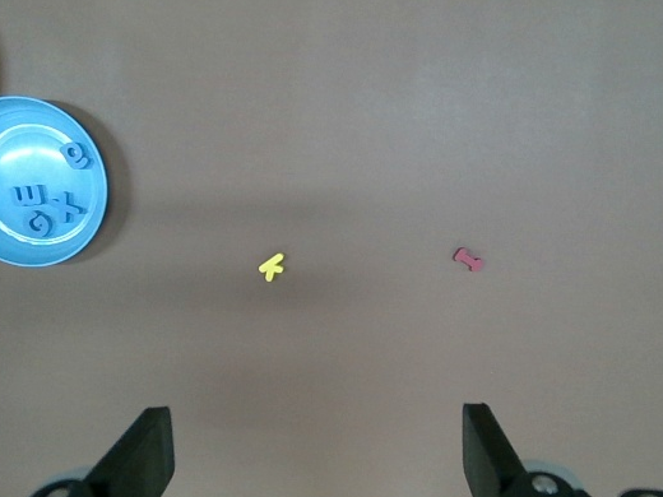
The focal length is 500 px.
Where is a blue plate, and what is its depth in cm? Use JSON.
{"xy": [21, 166], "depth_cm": 58.4}
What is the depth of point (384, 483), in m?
0.64
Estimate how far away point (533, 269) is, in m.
0.58
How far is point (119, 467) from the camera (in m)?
0.12
